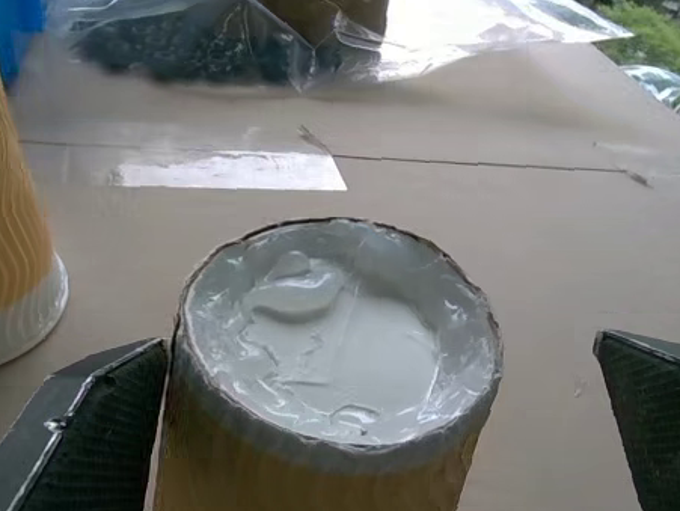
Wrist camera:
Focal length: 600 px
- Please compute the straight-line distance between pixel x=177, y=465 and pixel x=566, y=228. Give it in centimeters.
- 23.9 cm.
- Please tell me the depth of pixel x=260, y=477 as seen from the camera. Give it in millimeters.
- 81 mm.
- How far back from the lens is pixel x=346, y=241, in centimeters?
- 10.5 cm.
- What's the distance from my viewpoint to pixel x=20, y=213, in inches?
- 6.5 in.
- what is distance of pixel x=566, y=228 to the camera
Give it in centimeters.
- 28.3 cm.
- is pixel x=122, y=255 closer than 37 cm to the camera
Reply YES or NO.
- YES.
